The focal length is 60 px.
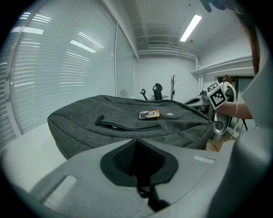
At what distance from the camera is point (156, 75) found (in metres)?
2.951

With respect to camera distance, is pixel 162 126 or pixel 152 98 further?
pixel 152 98

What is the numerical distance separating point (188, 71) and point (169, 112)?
3.949 m

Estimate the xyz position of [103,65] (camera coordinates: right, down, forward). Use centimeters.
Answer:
(-40.3, -53.1, 66.8)

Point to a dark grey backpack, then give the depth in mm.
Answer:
[128, 119], 199 mm

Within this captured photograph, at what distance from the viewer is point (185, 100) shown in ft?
9.406

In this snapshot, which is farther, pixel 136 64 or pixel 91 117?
pixel 136 64

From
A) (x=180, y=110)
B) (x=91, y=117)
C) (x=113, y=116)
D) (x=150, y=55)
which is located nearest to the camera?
(x=91, y=117)

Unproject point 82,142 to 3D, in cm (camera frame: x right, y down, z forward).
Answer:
(-8.5, 5.6, 7.8)

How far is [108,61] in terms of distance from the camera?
28.99 inches

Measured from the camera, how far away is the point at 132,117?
216mm

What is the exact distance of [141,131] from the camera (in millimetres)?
144

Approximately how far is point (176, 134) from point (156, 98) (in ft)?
4.675

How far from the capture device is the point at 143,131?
144 millimetres

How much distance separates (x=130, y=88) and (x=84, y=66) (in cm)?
140.5

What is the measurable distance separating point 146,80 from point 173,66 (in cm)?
162.8

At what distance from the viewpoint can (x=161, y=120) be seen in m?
0.188

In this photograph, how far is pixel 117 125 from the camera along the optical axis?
0.153m
